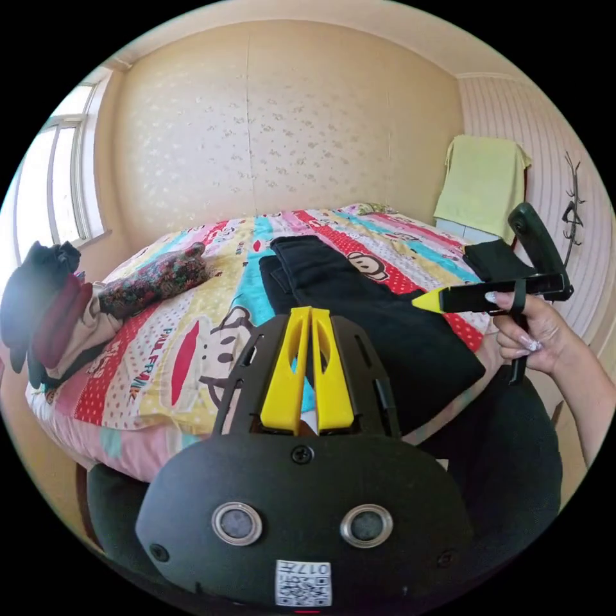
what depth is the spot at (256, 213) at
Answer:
Estimated at 146.8 cm.
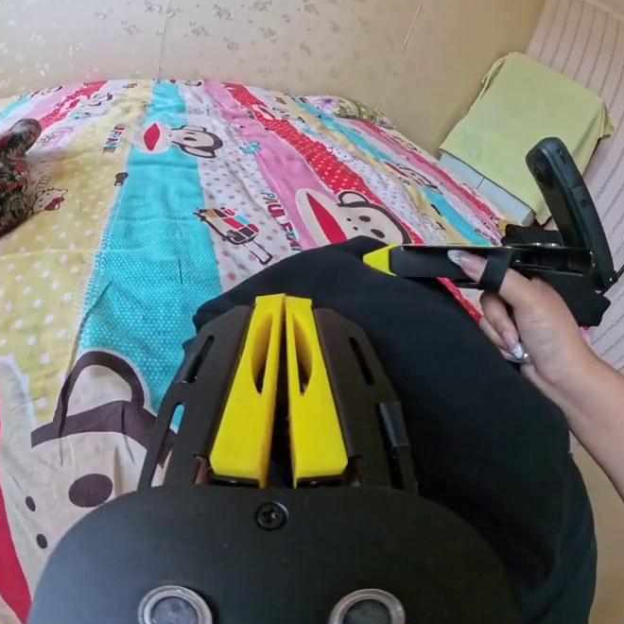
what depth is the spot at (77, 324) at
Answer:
Estimated at 14.1 cm.
